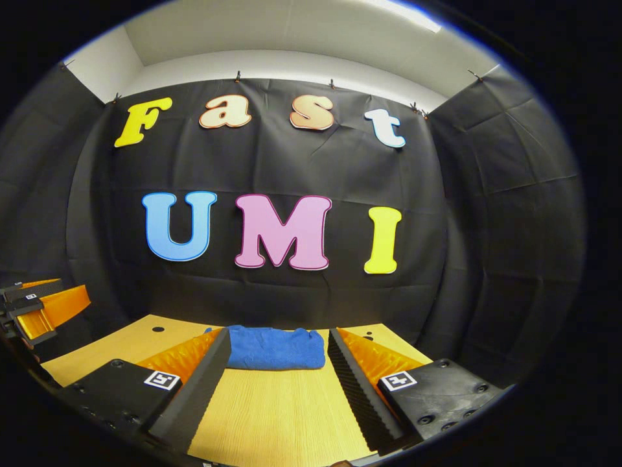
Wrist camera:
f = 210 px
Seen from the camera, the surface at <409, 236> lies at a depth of 84.1 cm.
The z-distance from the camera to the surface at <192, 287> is 69.9 cm.
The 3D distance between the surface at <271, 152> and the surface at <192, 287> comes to 67.3 cm.
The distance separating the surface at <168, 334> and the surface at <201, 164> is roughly 76.1 cm.
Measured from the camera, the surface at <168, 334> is 56.2 cm away.
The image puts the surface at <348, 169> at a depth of 77.9 cm.
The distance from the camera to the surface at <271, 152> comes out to 72.0 cm.
